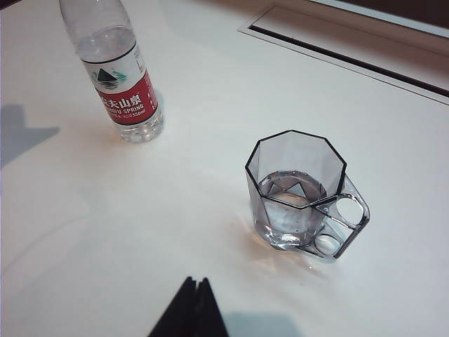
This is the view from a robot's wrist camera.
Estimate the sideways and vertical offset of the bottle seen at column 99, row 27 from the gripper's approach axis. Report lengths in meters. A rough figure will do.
0.12 m to the left; 0.04 m up
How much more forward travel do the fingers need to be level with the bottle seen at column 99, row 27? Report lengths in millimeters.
259 mm
